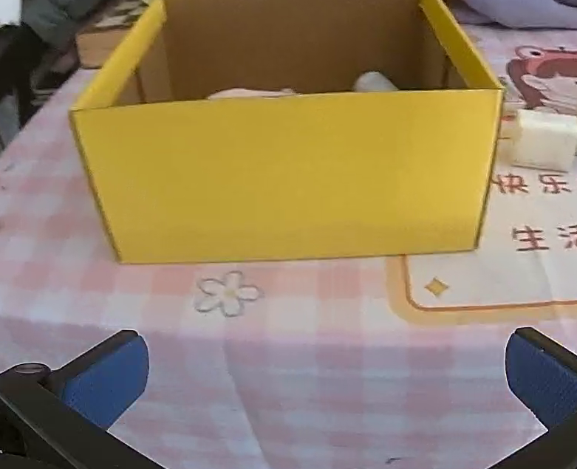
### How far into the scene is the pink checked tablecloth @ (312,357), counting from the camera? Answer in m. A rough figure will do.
Around 0.31 meters.

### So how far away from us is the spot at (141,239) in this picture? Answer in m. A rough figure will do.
Around 0.35 meters.

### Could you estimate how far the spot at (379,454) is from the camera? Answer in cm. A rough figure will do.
Around 38 centimeters.

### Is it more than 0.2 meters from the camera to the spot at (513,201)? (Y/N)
Y.

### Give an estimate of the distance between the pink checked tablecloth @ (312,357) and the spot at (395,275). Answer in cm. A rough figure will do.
Around 7 centimeters.

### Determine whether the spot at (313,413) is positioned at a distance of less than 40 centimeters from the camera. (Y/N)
Y.

